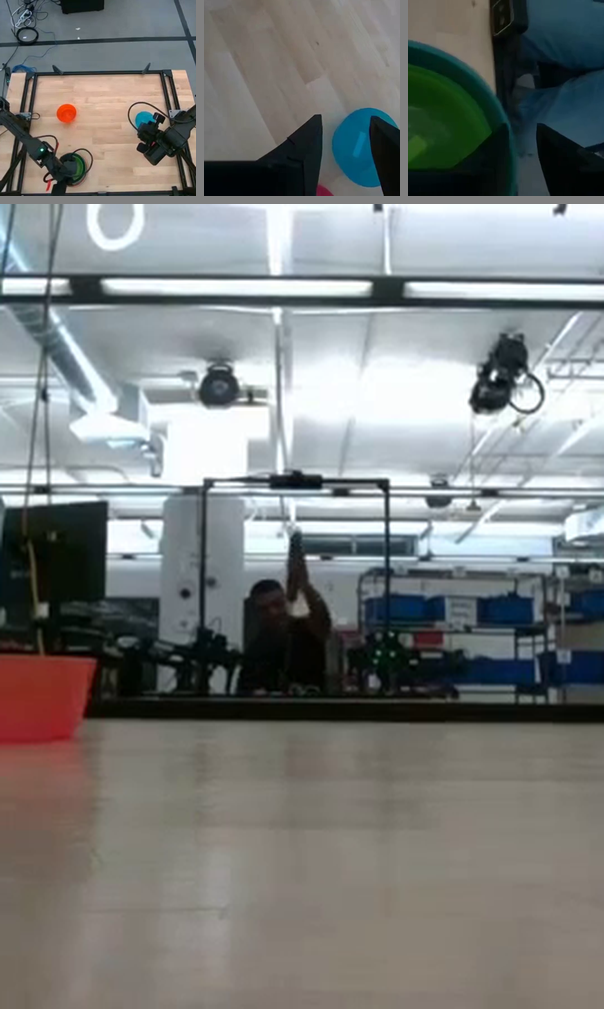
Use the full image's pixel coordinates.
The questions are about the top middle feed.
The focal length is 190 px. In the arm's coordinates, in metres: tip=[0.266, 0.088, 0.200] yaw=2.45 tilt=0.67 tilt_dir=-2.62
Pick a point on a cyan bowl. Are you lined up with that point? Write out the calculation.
Cyan bowl: pixel (362, 144)
Spot straight below the gripper: (297, 136)
Gap right in the picture ≈ 0.117 m
Gap up in the picture ≈ -0.011 m
Picture right, in the arm's axes = (cos(yaw), sin(yaw)) = (cos(2.45), sin(2.45)) = (-0.770, 0.638)
Picture up, in the arm's axes = (-sin(yaw), cos(yaw)) = (-0.638, -0.770)
Move = gap right · picture right + gap up · picture up = 0.117 · (-0.770, 0.638) + (-0.011) · (-0.638, -0.770) = (-0.083, 0.083) m
New position = tip + move = (0.266, 0.088) + (-0.083, 0.083) = (0.183, 0.171) m
Length of the move = √((-0.083)² + 0.083²) = 0.117 m
Lined up (within 0.02 m)? 0.117 ≥ 0.02, so no
